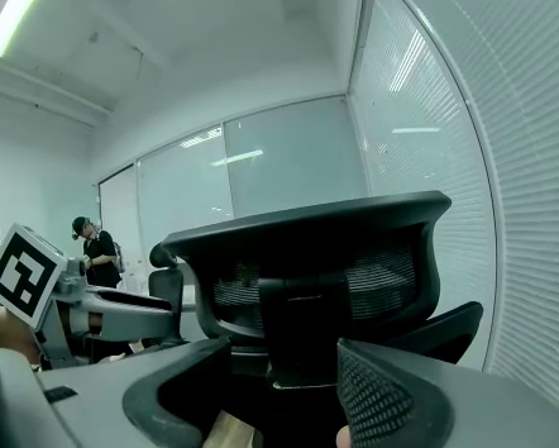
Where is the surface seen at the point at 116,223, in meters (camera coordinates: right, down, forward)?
(-2.201, -0.057, 2.147)

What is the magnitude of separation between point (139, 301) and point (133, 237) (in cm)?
248.6

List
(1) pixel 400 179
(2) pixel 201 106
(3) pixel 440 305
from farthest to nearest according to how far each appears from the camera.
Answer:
(2) pixel 201 106 → (1) pixel 400 179 → (3) pixel 440 305

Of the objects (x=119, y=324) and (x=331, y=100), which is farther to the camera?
(x=331, y=100)

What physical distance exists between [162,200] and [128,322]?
2.199 metres

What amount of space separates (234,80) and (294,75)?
0.661 metres

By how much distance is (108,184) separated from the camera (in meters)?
2.224

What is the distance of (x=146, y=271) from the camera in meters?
1.998

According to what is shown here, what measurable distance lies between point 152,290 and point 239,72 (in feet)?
7.726

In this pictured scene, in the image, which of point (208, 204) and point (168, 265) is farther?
point (208, 204)

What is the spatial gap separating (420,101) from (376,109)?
0.536 m

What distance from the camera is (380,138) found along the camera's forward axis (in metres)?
1.194

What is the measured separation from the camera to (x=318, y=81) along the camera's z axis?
1721 millimetres

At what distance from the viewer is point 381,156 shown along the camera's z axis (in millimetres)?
1227

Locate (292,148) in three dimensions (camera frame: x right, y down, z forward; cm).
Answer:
(12.2, -70.3, 173.5)

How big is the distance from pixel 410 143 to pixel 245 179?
53.96 inches

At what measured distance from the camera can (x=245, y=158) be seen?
5.932 ft

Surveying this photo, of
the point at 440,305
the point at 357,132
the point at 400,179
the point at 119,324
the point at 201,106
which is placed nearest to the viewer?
the point at 119,324

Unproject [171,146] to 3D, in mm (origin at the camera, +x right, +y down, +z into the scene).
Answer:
(-1237, -917, 1987)

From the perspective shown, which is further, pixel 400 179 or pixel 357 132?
pixel 357 132

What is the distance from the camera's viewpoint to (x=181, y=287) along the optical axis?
1.002m

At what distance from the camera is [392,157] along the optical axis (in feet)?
3.483

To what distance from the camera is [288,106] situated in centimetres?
176.8
